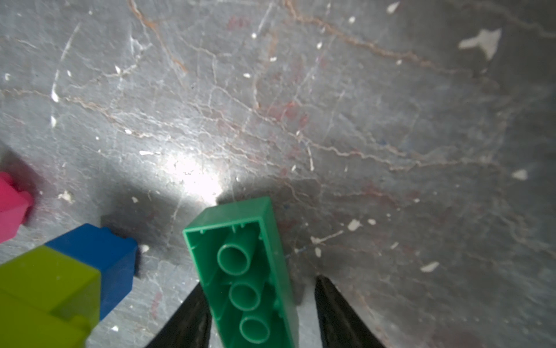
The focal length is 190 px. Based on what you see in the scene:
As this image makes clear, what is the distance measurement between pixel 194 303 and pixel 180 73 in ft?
0.280

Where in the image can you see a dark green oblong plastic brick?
(244,271)

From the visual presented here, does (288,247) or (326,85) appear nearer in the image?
(326,85)

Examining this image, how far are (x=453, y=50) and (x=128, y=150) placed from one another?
139 millimetres

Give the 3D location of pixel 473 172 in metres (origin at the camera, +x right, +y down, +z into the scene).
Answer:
(0.078, -0.001, 0.074)

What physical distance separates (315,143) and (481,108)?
58 millimetres

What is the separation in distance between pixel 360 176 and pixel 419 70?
0.040 meters

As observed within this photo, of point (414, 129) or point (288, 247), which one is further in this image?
point (288, 247)

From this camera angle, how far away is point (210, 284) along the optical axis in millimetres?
77

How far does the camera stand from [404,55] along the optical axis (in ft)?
0.226

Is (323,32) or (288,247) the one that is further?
(288,247)

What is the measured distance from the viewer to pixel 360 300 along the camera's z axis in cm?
9.6

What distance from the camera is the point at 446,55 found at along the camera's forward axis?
0.067 metres

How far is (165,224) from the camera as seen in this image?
105 mm

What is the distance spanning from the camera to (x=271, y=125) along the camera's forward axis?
0.271 ft

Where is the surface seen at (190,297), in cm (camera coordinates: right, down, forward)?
(-3.0, 4.3, 7.4)

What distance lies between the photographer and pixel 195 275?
0.110m

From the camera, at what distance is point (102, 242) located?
10.2 centimetres
